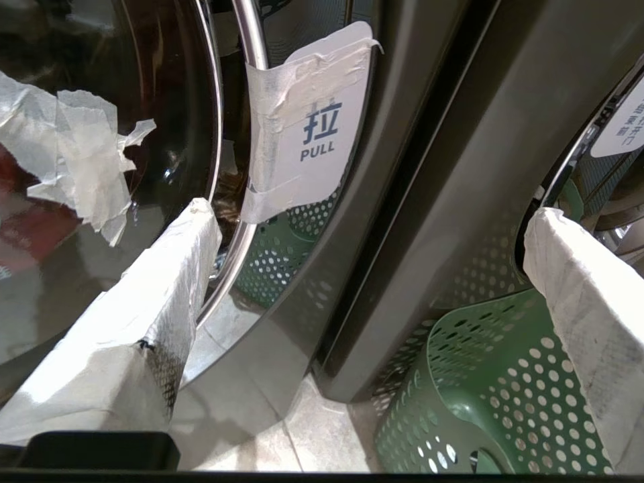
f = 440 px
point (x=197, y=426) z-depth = 45 centimetres
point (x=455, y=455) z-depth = 41 centimetres
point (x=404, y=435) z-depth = 52 centimetres
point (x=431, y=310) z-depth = 48 centimetres
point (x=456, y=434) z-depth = 40 centimetres
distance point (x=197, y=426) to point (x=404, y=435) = 24 centimetres
